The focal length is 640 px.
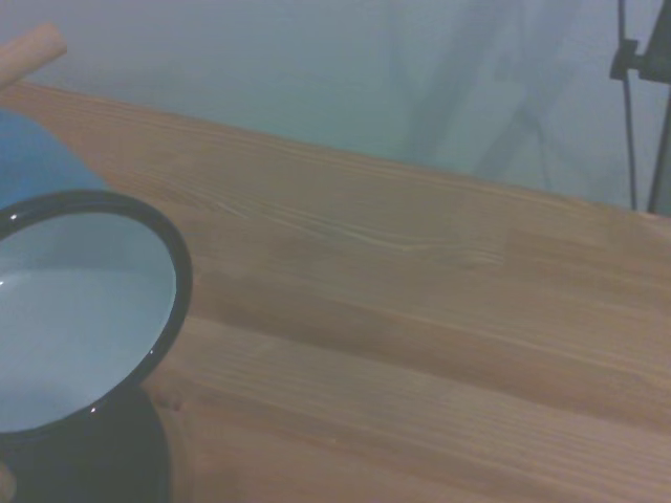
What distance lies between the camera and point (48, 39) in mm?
176

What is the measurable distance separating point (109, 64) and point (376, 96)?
0.317 m

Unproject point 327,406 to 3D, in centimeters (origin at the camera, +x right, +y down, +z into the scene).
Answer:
(-0.3, 8.3, 35.4)

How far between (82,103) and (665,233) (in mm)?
431

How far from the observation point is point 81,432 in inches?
13.00

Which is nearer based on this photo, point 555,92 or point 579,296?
point 579,296

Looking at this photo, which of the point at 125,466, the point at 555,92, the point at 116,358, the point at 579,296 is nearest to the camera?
the point at 116,358

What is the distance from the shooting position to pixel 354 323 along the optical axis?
0.387 m

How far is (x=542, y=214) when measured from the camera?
450 millimetres

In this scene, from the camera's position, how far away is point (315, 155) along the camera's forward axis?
1.548 feet

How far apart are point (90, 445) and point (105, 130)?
0.245 meters

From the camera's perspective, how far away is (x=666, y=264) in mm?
428

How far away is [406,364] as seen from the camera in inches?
14.64

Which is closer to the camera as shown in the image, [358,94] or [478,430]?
[478,430]

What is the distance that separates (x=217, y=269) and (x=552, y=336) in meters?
0.209

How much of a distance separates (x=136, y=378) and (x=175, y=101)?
2.023ft

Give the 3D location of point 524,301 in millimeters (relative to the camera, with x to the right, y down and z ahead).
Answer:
(119, 29, 404)

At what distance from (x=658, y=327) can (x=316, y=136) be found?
48.8 centimetres

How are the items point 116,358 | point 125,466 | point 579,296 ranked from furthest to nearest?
point 579,296
point 125,466
point 116,358

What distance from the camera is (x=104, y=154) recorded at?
46.2cm

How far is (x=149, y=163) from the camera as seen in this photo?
46.0cm

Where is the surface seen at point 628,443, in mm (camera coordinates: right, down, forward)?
(158, 102, 349)
